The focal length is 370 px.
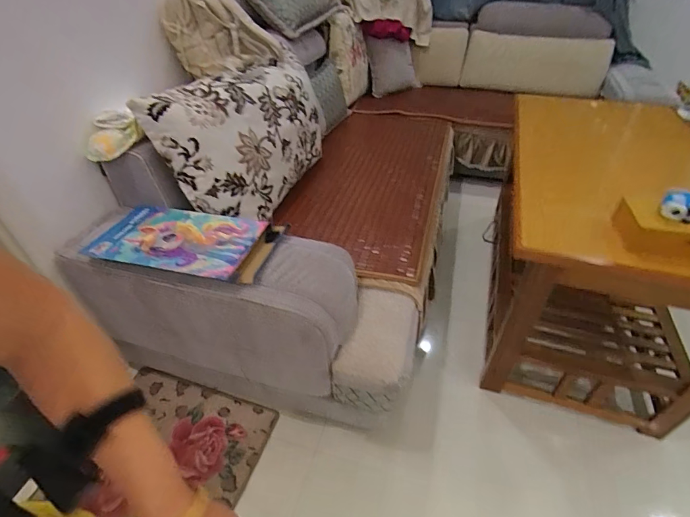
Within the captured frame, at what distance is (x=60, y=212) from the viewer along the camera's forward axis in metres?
1.190

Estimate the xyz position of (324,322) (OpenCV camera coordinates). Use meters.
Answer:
(-0.050, 0.160, 0.921)

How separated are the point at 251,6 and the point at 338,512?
2181mm

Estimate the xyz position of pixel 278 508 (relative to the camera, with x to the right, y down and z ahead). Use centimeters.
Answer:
(-20.0, 75.7, 111.7)

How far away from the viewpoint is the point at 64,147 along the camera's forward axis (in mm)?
1146

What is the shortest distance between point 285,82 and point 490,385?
141.6cm

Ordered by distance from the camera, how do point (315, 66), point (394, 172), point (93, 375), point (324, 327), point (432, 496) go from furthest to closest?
point (315, 66) → point (394, 172) → point (432, 496) → point (324, 327) → point (93, 375)

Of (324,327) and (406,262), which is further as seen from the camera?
(406,262)

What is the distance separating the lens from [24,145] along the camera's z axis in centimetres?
110.4

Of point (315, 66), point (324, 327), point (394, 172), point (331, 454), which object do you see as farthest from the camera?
point (315, 66)

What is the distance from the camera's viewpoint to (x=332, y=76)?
2.271 metres

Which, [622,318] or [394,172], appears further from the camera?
[394,172]

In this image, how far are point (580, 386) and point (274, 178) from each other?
1.352 meters

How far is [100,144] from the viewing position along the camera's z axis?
44.25 inches

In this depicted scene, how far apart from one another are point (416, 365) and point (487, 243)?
0.936 m

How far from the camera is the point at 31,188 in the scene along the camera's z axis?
3.741ft

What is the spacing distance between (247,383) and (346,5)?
224.6 cm

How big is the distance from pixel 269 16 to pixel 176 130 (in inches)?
43.77

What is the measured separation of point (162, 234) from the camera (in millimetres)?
1096

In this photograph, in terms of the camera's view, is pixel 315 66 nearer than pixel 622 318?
No

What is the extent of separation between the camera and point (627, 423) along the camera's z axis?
122.3 centimetres

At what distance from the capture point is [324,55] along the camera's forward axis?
7.258ft

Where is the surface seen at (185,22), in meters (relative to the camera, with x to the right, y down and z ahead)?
(-0.580, -0.858, 1.344)
